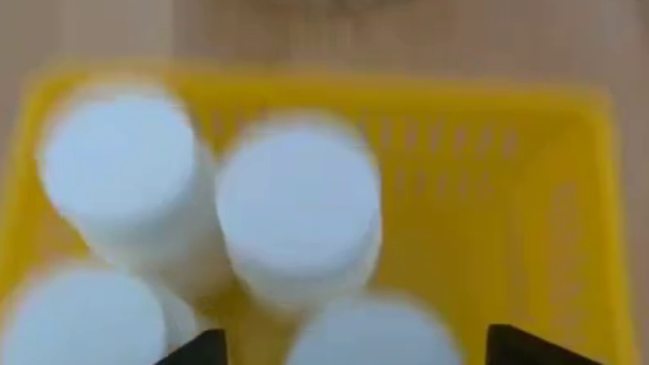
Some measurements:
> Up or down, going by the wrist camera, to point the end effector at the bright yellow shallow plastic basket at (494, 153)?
Up.
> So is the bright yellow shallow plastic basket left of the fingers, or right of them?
Right.
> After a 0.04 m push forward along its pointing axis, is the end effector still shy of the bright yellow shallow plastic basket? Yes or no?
Yes.
